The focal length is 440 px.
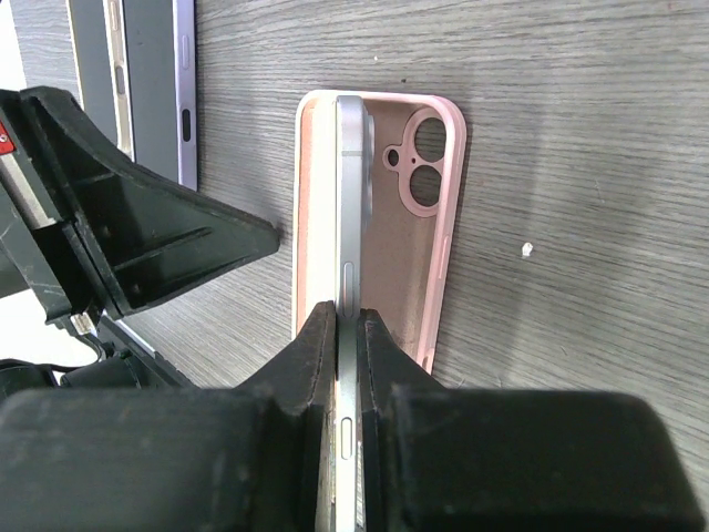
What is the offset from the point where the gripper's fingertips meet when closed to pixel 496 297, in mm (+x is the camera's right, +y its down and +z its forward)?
(55, -6, 12)

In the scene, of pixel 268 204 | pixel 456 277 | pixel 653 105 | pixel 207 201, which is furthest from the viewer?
pixel 268 204

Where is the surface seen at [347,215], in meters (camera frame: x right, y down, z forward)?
(-0.002, -0.014, 0.118)

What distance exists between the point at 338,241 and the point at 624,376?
0.102 m

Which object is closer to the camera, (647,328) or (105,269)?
(647,328)

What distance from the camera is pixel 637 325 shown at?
132 millimetres

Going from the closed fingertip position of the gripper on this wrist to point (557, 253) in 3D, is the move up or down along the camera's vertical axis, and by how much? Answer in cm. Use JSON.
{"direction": "up", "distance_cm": 2.2}

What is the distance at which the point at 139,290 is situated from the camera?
0.670 ft

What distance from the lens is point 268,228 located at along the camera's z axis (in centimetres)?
22.7

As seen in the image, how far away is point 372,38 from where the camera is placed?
172 mm

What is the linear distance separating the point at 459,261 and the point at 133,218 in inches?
5.72

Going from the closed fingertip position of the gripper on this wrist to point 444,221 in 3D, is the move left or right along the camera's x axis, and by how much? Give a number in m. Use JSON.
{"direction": "right", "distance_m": 0.035}

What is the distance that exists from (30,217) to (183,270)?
0.066 metres

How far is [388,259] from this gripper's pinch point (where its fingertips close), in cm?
4.2

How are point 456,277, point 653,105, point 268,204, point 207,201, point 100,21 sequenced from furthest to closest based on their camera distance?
point 100,21 → point 268,204 → point 207,201 → point 456,277 → point 653,105

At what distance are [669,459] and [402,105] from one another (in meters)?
0.152

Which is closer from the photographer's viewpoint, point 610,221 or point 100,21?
point 610,221

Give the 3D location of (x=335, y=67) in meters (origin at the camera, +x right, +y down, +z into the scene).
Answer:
(-0.009, -0.086, 0.188)

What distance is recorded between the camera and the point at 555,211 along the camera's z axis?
141 millimetres

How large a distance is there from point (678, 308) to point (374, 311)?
8.8 cm

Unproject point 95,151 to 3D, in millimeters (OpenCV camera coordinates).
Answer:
(-107, -47, 176)

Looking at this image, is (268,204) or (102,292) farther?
(268,204)

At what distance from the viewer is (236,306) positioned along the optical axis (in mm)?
290

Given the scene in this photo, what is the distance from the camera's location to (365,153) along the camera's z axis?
0.116 meters

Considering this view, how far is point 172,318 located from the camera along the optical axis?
0.364 metres

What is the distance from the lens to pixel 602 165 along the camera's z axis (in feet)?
0.424

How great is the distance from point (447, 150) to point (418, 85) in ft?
0.105
